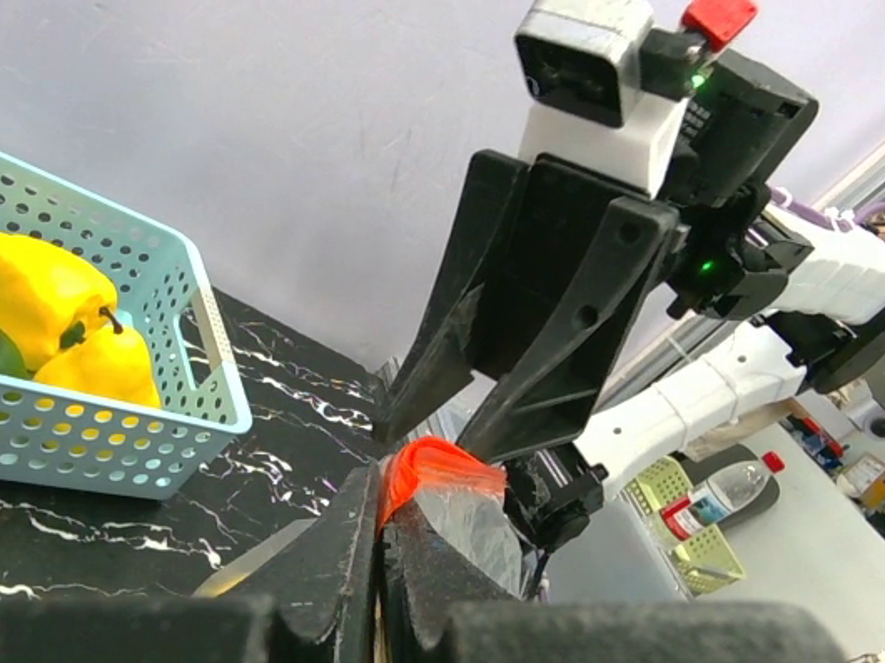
In the gripper's forward direction, the gap from the tips to the yellow pepper at (x=32, y=288) measures two hundred nineteen millimetres.
Relative to the jaws, the side-to-side position of the yellow pepper at (x=32, y=288) is two hundred ten millimetres left.
